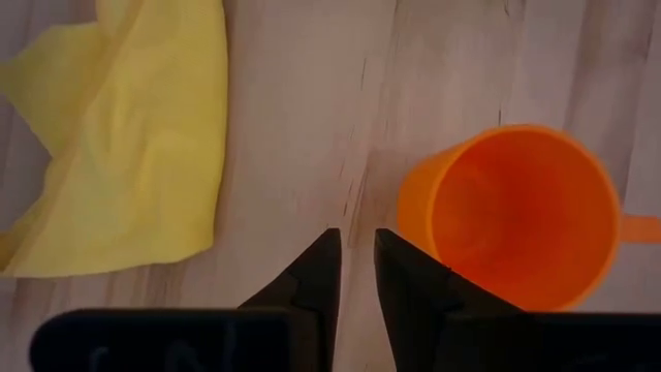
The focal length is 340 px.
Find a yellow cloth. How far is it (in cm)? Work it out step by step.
Pixel: (114, 86)
Endpoints: (39, 138), (224, 138)
Size in the image = 224 - 39 = 185 px
Actual size ≈ 11.7 cm
Distance from the camera = focal length × actual size / size in the image = 340 × 11.7 / 185 = 21.5 cm
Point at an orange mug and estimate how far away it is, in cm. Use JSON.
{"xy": [508, 205], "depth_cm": 22.3}
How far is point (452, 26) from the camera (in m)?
0.239
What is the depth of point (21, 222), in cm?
22.6
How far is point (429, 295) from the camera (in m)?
0.064
